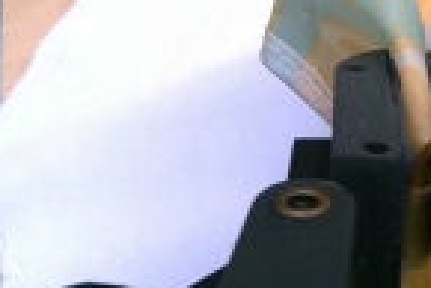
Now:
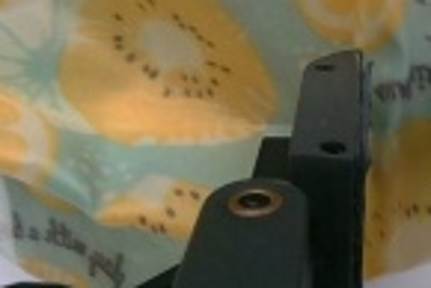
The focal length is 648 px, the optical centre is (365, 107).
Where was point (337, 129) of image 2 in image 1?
on the gripper
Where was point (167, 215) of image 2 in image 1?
out of view
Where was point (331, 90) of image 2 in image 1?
on the gripper
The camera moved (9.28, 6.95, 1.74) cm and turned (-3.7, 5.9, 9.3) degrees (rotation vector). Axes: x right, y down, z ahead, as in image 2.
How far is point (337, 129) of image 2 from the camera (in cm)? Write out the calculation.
Match in image 1: it moves with the camera, so can't triangulate
Depth: about 8.6 cm
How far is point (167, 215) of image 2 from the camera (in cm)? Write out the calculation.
Match in image 1: out of view, so can't triangulate
Depth: about 11.6 cm
